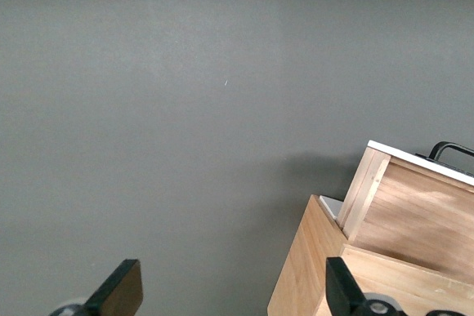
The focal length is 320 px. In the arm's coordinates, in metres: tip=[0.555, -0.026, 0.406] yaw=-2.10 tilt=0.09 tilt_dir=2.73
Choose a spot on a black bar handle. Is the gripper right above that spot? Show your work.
Black bar handle: at (440, 147)
Going straight down, the gripper lands at: (246, 152)
Error right in the picture ≈ 0.261 m
Error up in the picture ≈ 0.027 m
Picture right, in the arm's axes = (cos(yaw), sin(yaw)) = (cos(-2.10), sin(-2.10)) = (-0.505, -0.863)
Picture up, in the arm's axes = (-sin(yaw), cos(yaw)) = (0.863, -0.505)
Move = error right × picture right + error up × picture up = 0.261 × (-0.505, -0.863) + 0.027 × (0.863, -0.505) = (-0.109, -0.239) m
Goal = tip + move = (0.555, -0.026) + (-0.109, -0.239) = (0.446, -0.265) m
Length of the move = √((-0.109)² + (-0.239)²) = 0.263 m
Lined up (within 0.02 m)? 0.263 ≥ 0.02, so no
